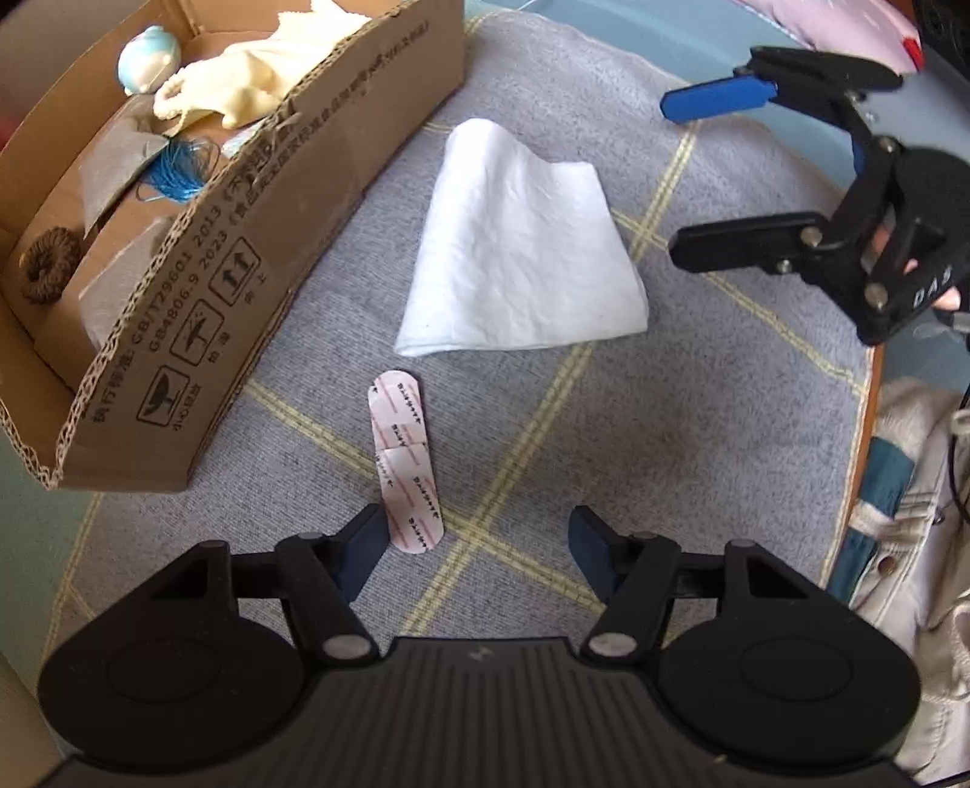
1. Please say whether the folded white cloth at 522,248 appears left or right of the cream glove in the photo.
Right
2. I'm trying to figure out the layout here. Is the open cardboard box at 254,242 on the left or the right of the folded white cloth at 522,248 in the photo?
Left
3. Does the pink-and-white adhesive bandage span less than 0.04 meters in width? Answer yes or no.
Yes
